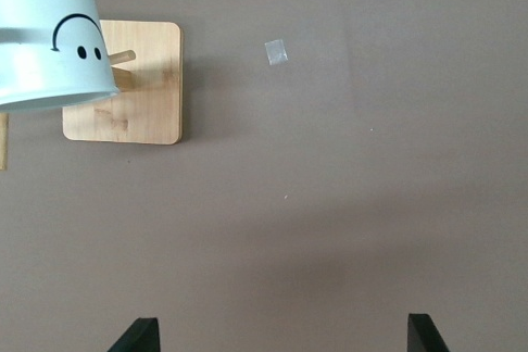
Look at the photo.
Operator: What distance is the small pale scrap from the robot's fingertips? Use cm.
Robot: 44.3
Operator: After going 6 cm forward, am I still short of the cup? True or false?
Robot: True
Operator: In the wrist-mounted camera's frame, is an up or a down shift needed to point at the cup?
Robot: up
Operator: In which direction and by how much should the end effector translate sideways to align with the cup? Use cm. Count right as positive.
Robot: -17.4
